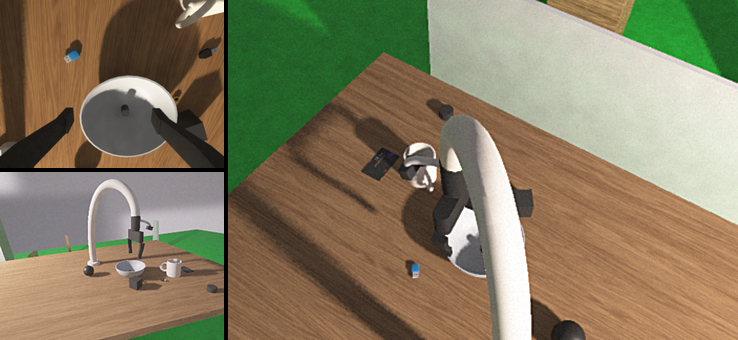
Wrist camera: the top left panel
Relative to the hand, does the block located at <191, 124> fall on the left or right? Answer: From what I can see, right.
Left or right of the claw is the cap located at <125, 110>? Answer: From what I can see, right.
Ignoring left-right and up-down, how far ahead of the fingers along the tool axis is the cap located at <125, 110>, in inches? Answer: The cap located at <125, 110>: 3.1 inches.
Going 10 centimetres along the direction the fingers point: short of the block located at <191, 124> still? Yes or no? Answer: No
